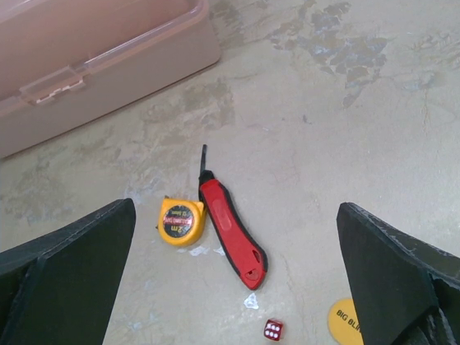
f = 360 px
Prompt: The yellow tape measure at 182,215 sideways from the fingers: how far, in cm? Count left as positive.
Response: 8.0

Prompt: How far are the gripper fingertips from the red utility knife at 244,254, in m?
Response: 0.274

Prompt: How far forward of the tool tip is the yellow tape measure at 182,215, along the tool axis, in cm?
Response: 15.2

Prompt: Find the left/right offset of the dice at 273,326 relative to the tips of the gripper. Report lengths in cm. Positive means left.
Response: -2.9

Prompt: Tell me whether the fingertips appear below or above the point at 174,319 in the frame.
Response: above

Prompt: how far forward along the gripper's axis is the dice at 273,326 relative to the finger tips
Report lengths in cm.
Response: 3.1

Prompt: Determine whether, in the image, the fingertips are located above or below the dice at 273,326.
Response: above

